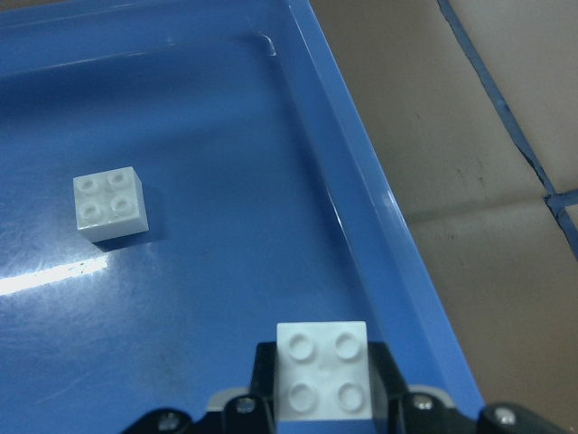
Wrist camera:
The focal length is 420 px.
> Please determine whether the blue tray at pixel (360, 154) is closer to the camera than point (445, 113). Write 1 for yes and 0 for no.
1
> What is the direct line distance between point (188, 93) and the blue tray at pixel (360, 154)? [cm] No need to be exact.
It comes to 12 cm.
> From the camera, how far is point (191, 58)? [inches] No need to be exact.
It's about 11 in away.
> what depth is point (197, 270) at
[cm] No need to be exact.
Around 23 cm.
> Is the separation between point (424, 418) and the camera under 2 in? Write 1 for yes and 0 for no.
0
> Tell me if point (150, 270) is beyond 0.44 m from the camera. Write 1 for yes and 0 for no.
0
